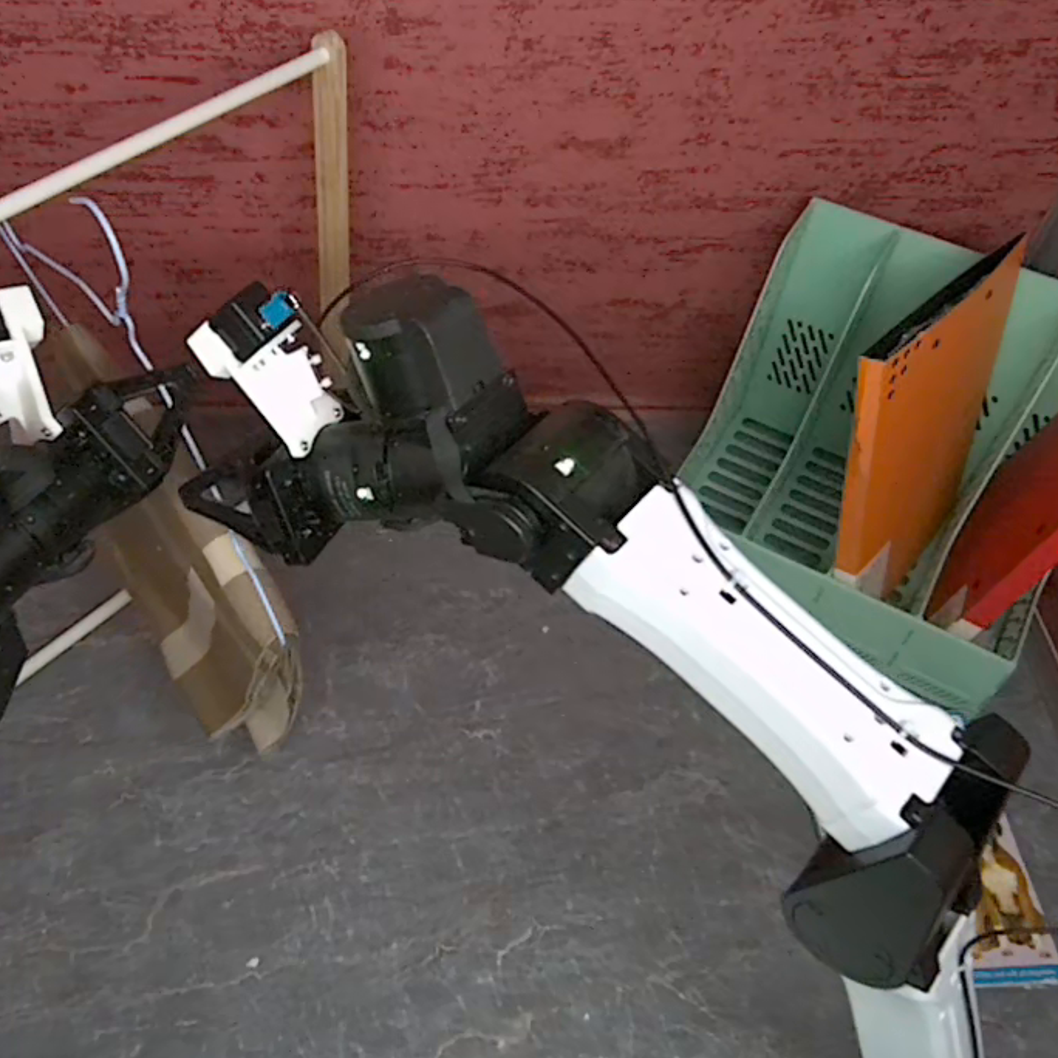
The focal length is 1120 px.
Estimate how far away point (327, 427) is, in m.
0.638
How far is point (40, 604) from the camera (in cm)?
106.9
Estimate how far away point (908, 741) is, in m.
0.490
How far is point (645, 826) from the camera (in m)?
0.933
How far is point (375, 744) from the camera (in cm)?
98.3
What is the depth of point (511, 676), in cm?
103.9
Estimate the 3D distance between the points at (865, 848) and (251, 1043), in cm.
51.3
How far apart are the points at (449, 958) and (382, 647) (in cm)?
28.9
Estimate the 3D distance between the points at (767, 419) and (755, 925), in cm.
56.0
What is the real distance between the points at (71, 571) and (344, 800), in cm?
40.1
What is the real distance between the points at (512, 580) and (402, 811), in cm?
26.9
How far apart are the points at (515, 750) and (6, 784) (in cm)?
43.8
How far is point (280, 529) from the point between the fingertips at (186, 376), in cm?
14.2
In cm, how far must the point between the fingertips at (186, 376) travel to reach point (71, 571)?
14.2
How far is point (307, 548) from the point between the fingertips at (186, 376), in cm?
14.9
